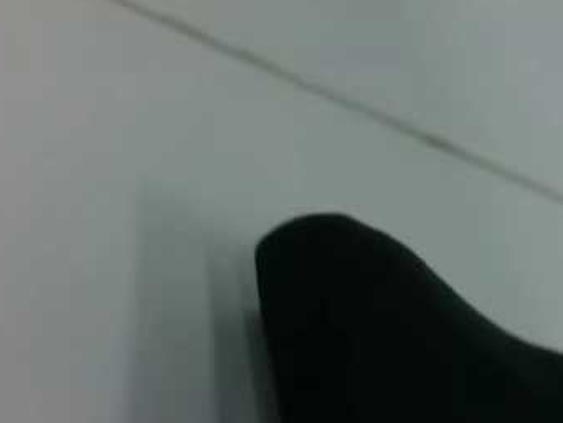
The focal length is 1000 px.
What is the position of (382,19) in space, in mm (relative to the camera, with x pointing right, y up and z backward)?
(45, 86, -457)

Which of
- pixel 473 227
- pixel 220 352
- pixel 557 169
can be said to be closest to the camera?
pixel 220 352

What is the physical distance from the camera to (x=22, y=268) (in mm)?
219

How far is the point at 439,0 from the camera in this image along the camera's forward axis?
20.75 inches

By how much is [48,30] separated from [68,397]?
0.379ft

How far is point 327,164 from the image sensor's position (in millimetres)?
343

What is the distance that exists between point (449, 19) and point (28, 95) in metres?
0.312

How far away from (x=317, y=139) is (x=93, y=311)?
14.3cm

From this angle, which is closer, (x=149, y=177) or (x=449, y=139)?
(x=149, y=177)

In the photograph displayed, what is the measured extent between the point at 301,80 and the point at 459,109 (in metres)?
0.117

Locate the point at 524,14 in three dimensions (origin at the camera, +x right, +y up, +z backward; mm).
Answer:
(148, 120, -624)

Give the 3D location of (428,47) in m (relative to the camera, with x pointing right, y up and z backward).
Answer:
(0.069, 0.077, -0.476)

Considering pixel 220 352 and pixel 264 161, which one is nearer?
pixel 220 352

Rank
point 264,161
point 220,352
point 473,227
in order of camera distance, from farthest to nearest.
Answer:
1. point 473,227
2. point 264,161
3. point 220,352

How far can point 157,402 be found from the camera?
0.730ft

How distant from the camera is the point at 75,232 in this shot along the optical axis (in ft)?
0.777

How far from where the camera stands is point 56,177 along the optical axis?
0.802 feet

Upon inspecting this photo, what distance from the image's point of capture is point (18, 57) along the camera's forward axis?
263 millimetres

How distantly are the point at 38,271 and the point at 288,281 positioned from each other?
0.066 metres

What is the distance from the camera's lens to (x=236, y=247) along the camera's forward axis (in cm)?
27.8

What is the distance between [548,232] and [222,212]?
211 mm

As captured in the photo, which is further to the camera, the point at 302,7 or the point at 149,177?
the point at 302,7

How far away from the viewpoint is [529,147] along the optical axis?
1.614 feet
